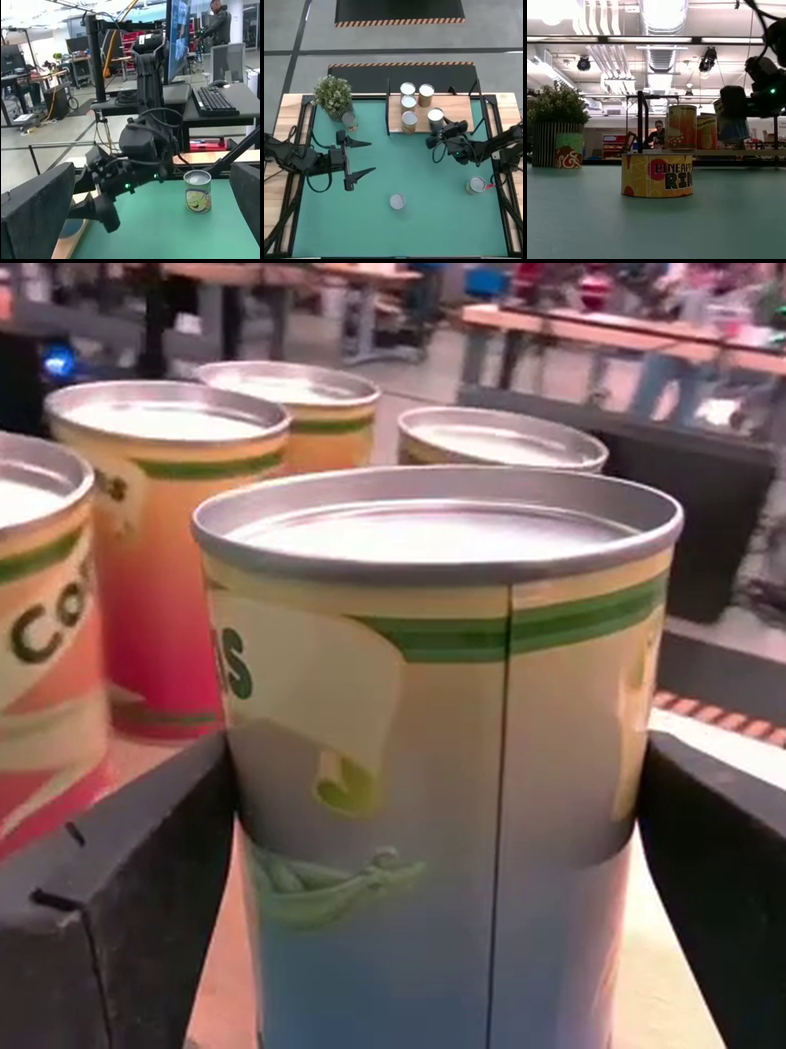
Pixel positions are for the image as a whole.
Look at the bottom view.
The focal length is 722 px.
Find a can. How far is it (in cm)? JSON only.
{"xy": [435, 744], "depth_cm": 8.1}
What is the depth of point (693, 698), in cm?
214.2
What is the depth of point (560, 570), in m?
0.08
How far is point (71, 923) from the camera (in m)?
0.06
